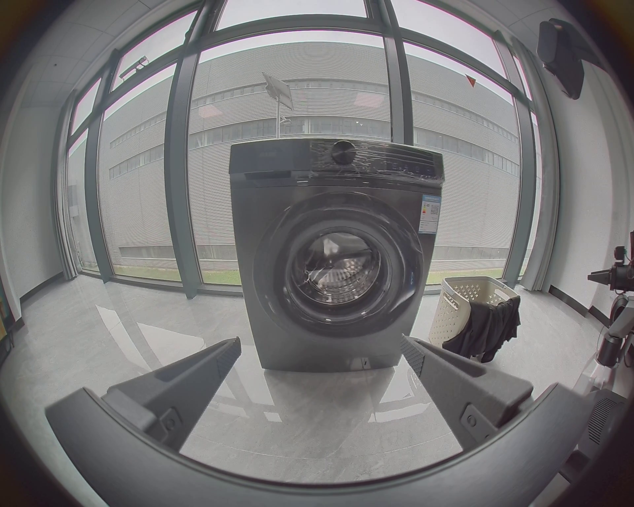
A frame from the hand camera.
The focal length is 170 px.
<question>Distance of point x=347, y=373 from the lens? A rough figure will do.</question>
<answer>63 centimeters or so.</answer>
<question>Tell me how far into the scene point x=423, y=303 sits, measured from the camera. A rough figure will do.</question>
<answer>I'd say 109 centimeters.</answer>
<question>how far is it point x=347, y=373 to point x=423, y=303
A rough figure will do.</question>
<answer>~81 centimeters</answer>
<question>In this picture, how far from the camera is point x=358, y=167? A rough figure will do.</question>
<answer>Roughly 38 centimeters from the viewpoint.</answer>
